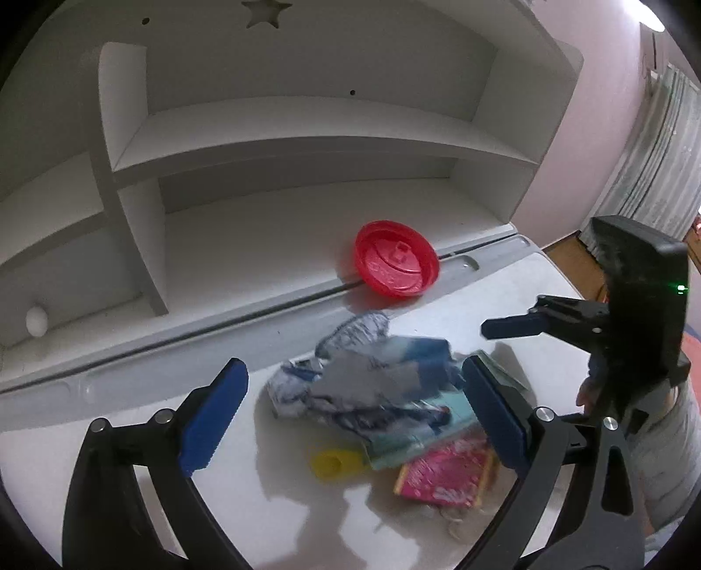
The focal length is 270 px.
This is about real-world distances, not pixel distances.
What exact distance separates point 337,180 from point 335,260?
15.3 cm

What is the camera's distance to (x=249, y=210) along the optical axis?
28.7 centimetres

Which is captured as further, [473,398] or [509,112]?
[509,112]

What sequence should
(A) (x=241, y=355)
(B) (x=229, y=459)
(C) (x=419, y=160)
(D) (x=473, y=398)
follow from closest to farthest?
(D) (x=473, y=398) < (B) (x=229, y=459) < (A) (x=241, y=355) < (C) (x=419, y=160)

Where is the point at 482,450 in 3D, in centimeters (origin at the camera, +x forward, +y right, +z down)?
(12.6, 7.9, 10.0)

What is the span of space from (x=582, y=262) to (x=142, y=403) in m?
2.57

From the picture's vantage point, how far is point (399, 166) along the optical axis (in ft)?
1.28

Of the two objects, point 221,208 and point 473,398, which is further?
point 221,208

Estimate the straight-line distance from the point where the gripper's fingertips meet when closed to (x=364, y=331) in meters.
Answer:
0.04

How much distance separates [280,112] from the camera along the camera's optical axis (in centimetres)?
17.5

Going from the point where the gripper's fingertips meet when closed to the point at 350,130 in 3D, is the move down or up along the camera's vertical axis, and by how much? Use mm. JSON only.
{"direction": "up", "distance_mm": 146}

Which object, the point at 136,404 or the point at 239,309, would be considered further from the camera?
the point at 239,309

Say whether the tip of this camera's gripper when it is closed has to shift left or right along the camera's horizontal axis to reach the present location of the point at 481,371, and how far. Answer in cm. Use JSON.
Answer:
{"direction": "right", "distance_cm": 4.9}

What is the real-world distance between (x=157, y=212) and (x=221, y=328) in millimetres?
135

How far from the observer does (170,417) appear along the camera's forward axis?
6.0 centimetres

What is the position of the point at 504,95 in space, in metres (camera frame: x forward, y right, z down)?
(0.299, 0.246, -0.303)

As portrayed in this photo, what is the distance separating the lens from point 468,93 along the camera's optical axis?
1.059ft

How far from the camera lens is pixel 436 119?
0.29 m

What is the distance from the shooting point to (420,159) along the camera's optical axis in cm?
39.7

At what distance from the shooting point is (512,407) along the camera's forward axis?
0.221ft

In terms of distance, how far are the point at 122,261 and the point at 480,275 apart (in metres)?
0.35

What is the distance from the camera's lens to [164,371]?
156mm

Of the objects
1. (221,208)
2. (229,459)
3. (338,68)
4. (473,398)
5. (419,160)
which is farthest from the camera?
(419,160)

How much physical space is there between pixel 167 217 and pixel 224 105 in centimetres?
14.6

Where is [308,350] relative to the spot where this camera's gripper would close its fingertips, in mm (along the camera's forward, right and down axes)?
(65, -32, 14)

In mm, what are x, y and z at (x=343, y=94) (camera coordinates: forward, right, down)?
(254, -9, -218)

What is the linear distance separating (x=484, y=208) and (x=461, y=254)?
168 mm
